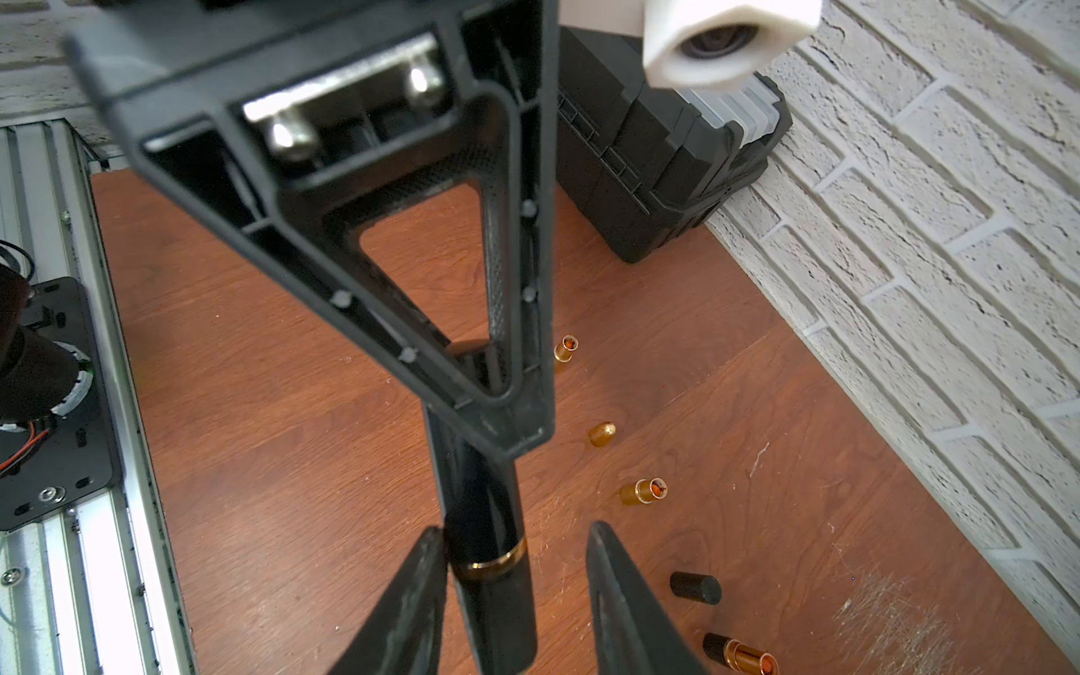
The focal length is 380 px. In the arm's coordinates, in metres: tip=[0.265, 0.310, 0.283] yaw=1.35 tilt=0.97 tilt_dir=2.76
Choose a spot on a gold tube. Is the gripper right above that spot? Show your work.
Gold tube: at (647, 490)
Going straight down, the gripper lands at: (527, 549)
Error right in the picture ≈ 0.166 m
Error up in the picture ≈ 0.044 m
Picture right, in the arm's axes = (cos(yaw), sin(yaw)) = (cos(1.35), sin(1.35)) = (0.219, 0.976)
Picture up, in the arm's axes = (-sin(yaw), cos(yaw)) = (-0.976, 0.219)
Move = error right × picture right + error up × picture up = 0.166 × (0.219, 0.976) + 0.044 × (-0.976, 0.219) = (-0.007, 0.172) m
Target = tip + move = (0.265, 0.310) + (-0.007, 0.172) = (0.258, 0.482) m
Length of the move = √((-0.007)² + 0.172²) = 0.172 m
Lined up (within 0.02 m)? 0.172 ≥ 0.02, so no
